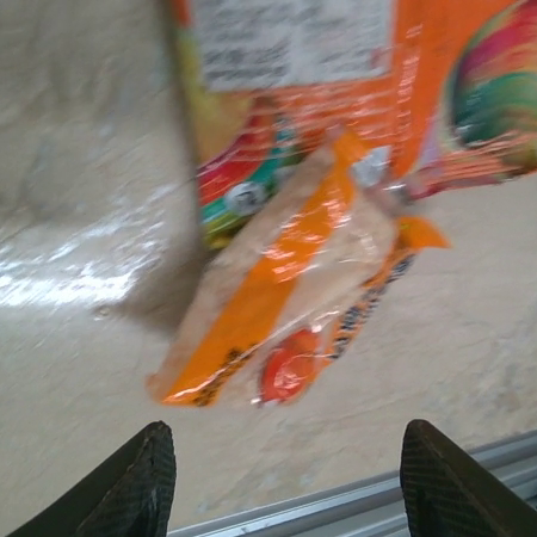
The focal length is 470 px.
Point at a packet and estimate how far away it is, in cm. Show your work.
Pixel: (288, 295)
Opposite edges: (183, 405), (374, 203)
Size in pixels = sqrt((374 - 183)^2 + (405 - 203)^2) = 278 px
Actual size ≈ 8.2 cm
Distance = focal length * actual size / size in pixels = 470 * 8.2 / 278 = 13.9 cm
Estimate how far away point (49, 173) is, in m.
0.120
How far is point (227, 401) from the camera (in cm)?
14.7
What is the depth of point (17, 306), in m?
0.131
